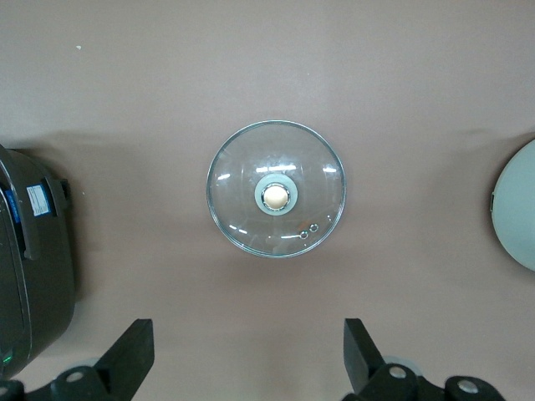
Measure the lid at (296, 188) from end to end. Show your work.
Actual size ≈ 23.9 cm
Endpoints: (206, 188), (345, 188)
Apparent size = 345 − 206 = 139 px
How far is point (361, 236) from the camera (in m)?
0.569
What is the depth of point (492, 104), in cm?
52.2
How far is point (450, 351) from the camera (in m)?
0.600
